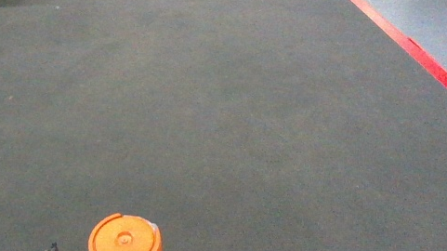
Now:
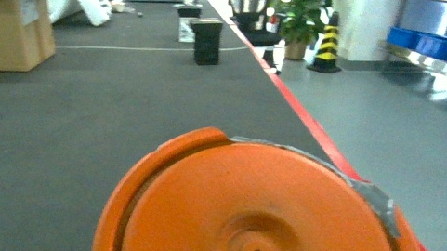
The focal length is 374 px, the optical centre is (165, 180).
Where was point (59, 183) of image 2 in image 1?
[86, 141]
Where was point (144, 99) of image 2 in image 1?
[179, 20]
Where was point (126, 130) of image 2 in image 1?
[163, 62]
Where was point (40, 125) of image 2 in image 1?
[51, 59]
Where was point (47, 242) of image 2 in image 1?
[80, 234]
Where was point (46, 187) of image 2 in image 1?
[68, 148]
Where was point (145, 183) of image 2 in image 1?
moved
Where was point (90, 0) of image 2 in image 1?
out of view
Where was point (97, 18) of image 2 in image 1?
out of view
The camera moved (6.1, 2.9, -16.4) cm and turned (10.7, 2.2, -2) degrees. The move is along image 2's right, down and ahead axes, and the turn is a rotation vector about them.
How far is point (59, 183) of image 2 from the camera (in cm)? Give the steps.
Match in image 1: (86, 141)
Lens distortion: small
With the camera's turn undone = (86, 141) rotated by (-10.7, -2.2, 2) degrees = (71, 208)
Shift in y = 208 − 183 = 25 px
Pixels from centre = 208 − 180 = 28 px
Depth = (focal length × move down − pixels from centre × move ahead) / shift = (374 × 2.9 − 28 × (-16.4)) / 25 = (1084.6 − (-459.2)) / 25 = 1543.8 / 25 = 61.8 cm
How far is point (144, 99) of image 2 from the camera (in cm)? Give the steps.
Match in image 1: (179, 20)
Lens distortion: small
With the camera's turn undone = (179, 20) rotated by (-10.7, -2.2, 2) degrees = (168, 98)
Shift in x = 168 − 144 = 24 px
Pixels from centre = 168 − 165 = 3 px
Depth = (focal length × move right − pixels from centre × move ahead) / shift = (374 × 6.1 − 3 × (-16.4)) / 24 = (2281.4 − (-49.2)) / 24 = 2330.6 / 24 = 97.1 cm
